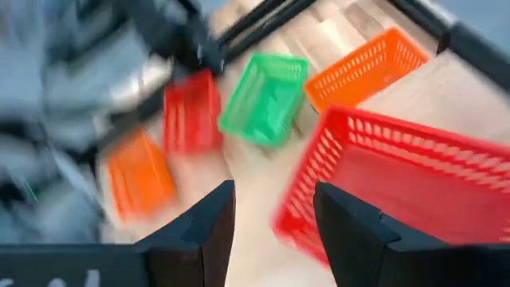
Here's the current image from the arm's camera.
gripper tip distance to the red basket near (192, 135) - 44.7 centimeters.
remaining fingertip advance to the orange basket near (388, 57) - 32.9 centimeters.
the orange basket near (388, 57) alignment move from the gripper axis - Right by 20.2 centimeters, up by 4.4 centimeters.
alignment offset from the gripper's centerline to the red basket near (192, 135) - Left by 13.5 centimeters, down by 11.3 centimeters.
